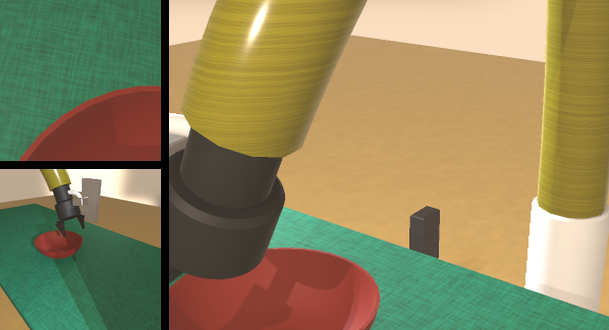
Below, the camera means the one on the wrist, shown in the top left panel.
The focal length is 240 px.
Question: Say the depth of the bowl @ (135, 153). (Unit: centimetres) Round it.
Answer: Roughly 16cm from the viewpoint.

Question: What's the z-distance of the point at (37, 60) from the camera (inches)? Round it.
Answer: 7in or so.

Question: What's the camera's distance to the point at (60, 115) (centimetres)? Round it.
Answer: 17cm, roughly.

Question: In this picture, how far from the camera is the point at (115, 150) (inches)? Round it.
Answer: About 6in from the camera.

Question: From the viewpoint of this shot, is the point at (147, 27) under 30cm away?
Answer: yes

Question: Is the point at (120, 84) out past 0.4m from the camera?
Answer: no

